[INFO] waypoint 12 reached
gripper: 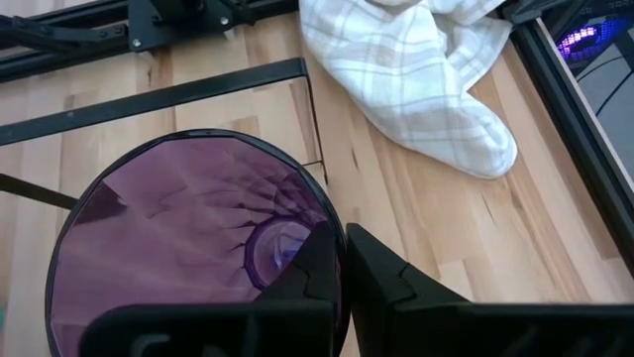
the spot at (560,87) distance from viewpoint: 31.6 cm
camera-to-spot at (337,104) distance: 34.9 cm
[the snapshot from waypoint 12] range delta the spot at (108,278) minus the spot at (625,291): -15.0 cm
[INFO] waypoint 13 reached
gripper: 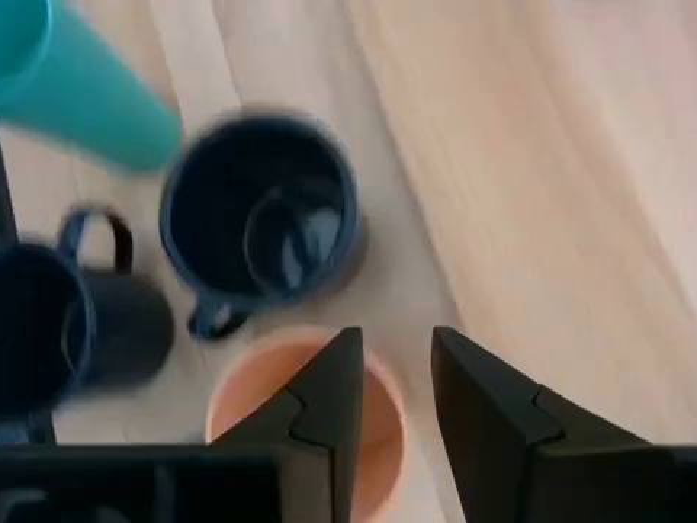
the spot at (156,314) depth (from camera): 30.8 cm
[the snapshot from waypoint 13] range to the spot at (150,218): 34.1 cm
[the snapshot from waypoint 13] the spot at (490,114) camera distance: 26.4 cm
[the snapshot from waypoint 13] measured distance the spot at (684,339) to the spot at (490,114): 15.5 cm
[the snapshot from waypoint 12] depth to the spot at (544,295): 27.3 cm
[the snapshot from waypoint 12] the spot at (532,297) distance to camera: 27.4 cm
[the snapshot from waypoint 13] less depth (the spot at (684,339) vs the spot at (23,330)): The spot at (684,339)
